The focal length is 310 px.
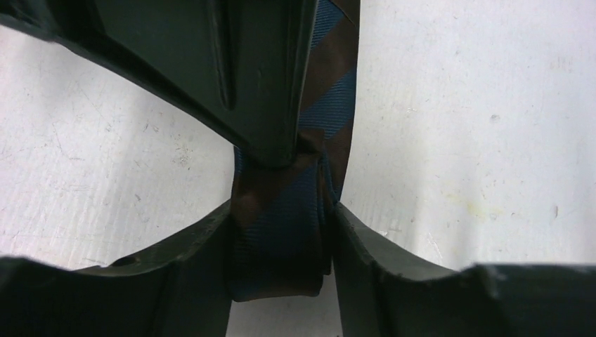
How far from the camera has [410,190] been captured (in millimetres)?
157

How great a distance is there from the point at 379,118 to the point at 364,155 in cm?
2.3

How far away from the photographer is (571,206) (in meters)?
0.157

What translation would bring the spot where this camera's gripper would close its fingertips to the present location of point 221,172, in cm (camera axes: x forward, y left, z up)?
(0.7, 3.3, 1.7)

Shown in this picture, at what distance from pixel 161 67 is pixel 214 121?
0.074ft

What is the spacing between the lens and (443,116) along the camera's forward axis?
0.165m

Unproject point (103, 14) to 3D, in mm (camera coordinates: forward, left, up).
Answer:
(74, 47, 39)

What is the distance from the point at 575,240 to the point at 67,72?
0.932 feet

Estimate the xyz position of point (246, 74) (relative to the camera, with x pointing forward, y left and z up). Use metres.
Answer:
(0.089, 0.015, 0.029)

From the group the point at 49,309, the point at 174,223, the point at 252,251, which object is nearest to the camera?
the point at 49,309

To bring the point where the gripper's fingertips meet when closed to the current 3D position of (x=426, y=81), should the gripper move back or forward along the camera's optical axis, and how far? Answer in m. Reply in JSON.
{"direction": "forward", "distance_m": 0.019}

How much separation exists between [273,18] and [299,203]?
63mm

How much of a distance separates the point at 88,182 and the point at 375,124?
0.152 metres

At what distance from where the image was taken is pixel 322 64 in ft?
0.517

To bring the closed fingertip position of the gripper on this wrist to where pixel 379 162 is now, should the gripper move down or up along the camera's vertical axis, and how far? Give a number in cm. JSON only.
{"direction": "up", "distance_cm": 2.2}

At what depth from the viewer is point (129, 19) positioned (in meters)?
0.075

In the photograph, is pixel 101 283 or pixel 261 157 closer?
pixel 101 283

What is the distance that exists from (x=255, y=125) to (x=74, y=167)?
0.115m

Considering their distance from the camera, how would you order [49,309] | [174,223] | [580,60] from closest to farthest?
[49,309] → [174,223] → [580,60]

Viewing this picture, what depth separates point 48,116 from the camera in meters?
0.161

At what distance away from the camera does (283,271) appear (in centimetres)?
11.3

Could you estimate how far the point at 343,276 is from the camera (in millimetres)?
103

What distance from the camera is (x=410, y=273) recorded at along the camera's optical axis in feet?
0.207

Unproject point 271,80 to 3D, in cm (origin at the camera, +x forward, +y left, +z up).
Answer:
(9.1, 0.7, 2.8)

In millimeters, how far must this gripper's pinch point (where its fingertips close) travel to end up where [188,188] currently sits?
51

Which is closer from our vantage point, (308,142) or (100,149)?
(308,142)
